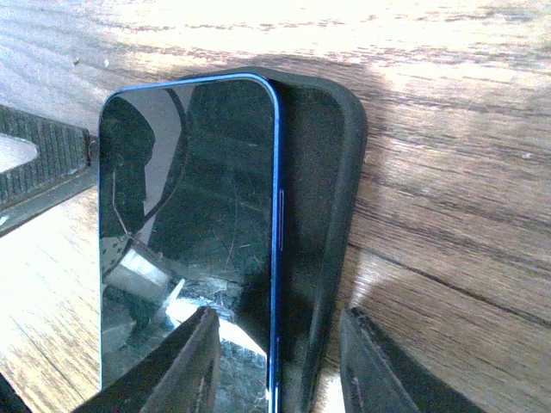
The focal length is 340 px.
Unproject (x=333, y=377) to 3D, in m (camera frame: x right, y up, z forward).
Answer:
(0.012, -0.035, 0.069)

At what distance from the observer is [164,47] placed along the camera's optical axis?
135 mm

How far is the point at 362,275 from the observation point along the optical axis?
0.098m

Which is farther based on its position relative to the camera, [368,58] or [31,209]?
[31,209]

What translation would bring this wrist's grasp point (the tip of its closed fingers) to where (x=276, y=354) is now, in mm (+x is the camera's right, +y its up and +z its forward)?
(-1, -10, 5)

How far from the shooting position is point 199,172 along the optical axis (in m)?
0.108

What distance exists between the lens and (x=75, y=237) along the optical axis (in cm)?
17.5

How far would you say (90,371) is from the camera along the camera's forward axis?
0.569 feet

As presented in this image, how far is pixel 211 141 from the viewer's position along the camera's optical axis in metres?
0.105

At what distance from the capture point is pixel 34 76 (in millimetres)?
189

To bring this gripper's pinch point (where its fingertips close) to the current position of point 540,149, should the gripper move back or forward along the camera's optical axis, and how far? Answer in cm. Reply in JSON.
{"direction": "back", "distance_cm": 2.0}

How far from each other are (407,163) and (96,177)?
122 millimetres

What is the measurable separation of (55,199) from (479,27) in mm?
156

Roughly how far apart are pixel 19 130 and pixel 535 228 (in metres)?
0.153

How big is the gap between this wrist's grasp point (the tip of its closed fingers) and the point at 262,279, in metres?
0.014

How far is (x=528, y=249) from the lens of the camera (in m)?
0.077

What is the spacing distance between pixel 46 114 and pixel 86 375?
143 millimetres

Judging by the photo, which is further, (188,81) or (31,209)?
(31,209)

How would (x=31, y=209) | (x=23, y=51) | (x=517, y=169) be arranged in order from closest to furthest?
(x=517, y=169) → (x=31, y=209) → (x=23, y=51)

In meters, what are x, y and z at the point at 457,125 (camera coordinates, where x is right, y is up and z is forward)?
(0.046, 0.020, 0.084)

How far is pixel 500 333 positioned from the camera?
81mm

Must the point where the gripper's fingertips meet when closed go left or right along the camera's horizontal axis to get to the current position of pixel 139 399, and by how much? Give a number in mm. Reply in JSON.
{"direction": "left", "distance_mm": 23}

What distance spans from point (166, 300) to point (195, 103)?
69mm

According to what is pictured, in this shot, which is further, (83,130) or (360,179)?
(83,130)

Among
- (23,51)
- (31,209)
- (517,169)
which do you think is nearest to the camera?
(517,169)

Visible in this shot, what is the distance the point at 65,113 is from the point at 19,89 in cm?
5.3

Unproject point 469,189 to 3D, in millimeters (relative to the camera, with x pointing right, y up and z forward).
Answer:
(49, 4, 83)
